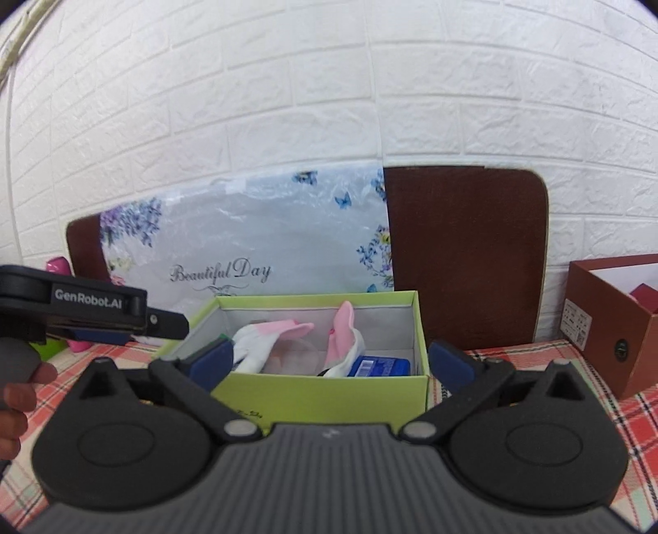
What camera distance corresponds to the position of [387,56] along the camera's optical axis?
313mm

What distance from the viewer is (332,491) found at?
0.131ft

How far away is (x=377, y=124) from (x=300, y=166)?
0.367ft

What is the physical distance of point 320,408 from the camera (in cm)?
25.0

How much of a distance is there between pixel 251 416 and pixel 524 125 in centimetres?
47.3

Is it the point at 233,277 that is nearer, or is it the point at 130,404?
the point at 130,404

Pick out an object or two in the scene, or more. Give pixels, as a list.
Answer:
- brown box (616,324)

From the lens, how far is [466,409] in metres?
0.061

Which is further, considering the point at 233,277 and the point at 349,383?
the point at 233,277

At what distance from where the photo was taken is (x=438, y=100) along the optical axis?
12.62 inches

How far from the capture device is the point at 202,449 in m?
0.047

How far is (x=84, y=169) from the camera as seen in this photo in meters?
0.435

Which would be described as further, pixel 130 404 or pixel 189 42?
pixel 189 42

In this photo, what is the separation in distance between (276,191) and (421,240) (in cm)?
18.6

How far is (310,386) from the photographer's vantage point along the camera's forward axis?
24.1 cm

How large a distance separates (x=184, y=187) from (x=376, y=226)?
0.921ft

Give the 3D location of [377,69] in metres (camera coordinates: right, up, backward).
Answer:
(0.060, 0.244, -0.321)

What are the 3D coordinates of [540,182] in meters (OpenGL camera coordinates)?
(0.265, 0.104, -0.306)
